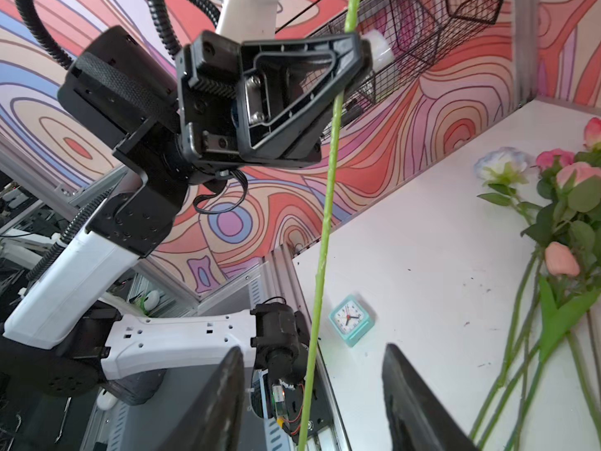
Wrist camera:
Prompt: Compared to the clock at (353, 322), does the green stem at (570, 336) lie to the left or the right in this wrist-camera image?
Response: right

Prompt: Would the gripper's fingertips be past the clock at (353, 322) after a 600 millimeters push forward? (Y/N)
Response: Y

